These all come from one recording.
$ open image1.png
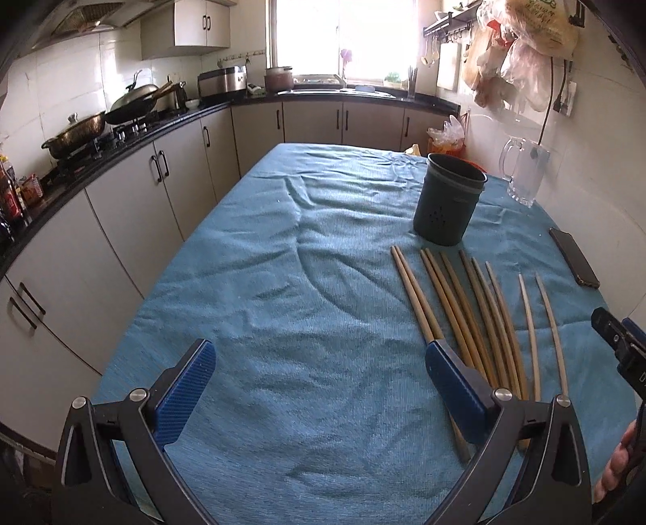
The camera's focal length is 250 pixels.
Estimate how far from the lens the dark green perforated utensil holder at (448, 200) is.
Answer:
25.6 centimetres
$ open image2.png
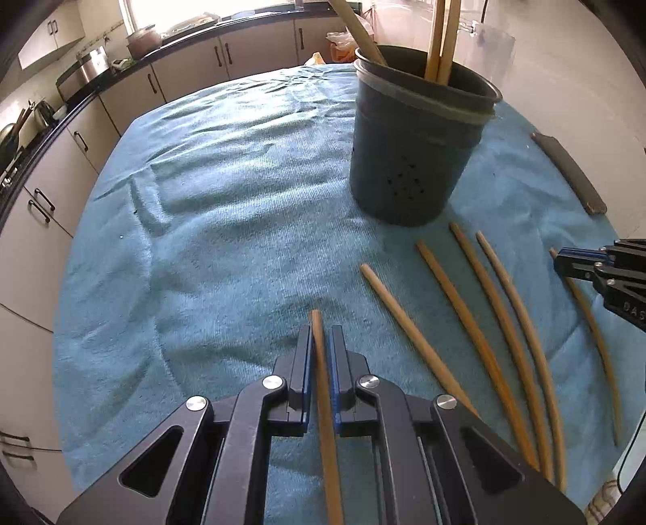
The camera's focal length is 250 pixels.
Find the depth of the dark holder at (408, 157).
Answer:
11.3 centimetres
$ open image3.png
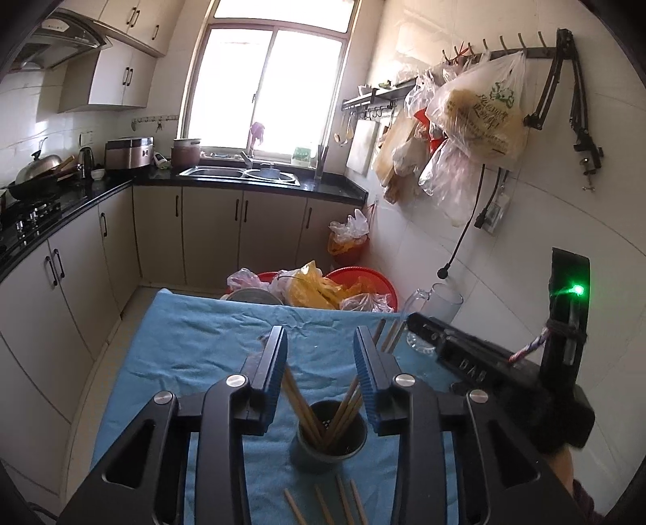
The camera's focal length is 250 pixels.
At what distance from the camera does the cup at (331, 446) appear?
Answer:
24.9 centimetres
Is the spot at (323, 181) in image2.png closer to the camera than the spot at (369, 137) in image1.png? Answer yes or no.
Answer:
Yes
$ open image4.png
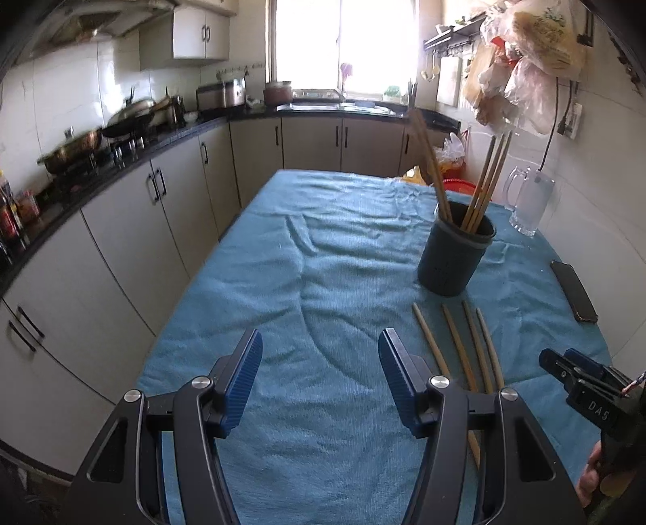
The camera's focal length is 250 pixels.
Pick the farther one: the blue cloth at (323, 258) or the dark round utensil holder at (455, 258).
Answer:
The blue cloth
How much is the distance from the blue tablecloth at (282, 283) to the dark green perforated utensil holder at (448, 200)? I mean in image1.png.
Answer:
21.1 centimetres
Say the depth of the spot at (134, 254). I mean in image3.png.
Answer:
130.5 centimetres
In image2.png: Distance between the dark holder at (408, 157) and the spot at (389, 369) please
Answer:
11.0 centimetres
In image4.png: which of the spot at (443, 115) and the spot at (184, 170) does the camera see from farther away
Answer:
The spot at (443, 115)
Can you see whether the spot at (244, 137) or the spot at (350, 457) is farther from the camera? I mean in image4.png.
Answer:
The spot at (244, 137)
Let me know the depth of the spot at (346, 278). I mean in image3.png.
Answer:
103.4 centimetres
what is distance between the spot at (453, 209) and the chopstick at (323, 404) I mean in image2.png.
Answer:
16.4 centimetres
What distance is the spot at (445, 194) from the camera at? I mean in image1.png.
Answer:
25.3 centimetres
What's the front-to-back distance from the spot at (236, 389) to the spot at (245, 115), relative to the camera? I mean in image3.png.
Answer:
151.9 centimetres
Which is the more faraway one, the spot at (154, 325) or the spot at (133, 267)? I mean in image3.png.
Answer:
The spot at (133, 267)
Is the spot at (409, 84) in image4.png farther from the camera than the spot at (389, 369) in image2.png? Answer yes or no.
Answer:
Yes
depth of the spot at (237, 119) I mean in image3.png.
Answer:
160.2 centimetres
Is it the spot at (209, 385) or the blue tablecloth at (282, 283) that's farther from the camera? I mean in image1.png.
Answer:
The blue tablecloth at (282, 283)
